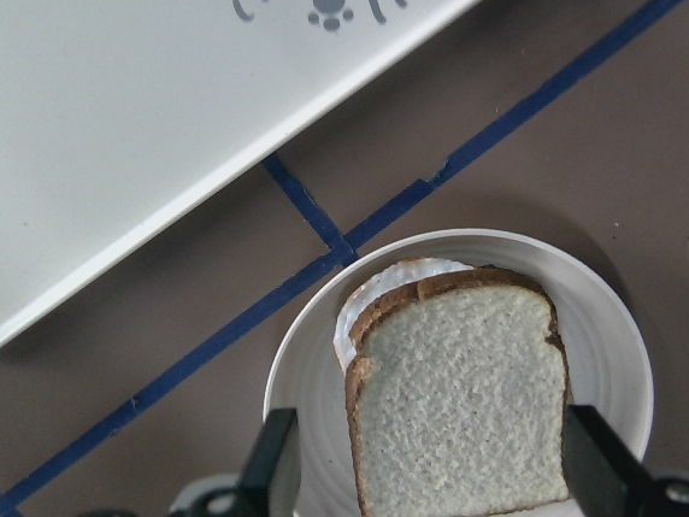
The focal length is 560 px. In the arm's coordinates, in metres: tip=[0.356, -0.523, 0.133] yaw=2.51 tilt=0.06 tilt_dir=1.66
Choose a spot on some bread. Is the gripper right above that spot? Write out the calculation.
Bread: at (465, 404)
Going straight down, the gripper lands at: (408, 334)
Offset right in the image ~ 0.026 m
Offset up in the image ~ -0.036 m
Image right, in the arm's axes = (cos(yaw), sin(yaw)) = (cos(2.51), sin(2.51)) = (-0.807, 0.590)
Image up, in the arm's axes = (-sin(yaw), cos(yaw)) = (-0.590, -0.807)
Move = offset right * image right + offset up * image up = 0.026 * (-0.807, 0.590) + (-0.036) * (-0.590, -0.807) = (0.000, 0.044) m
Target = tip + move = (0.356, -0.523) + (0.000, 0.044) = (0.356, -0.479) m
Distance to move = sqrt(0.000**2 + 0.044**2) = 0.044 m
Lined up (within 0.02 m)? 0.044 >= 0.02, so no
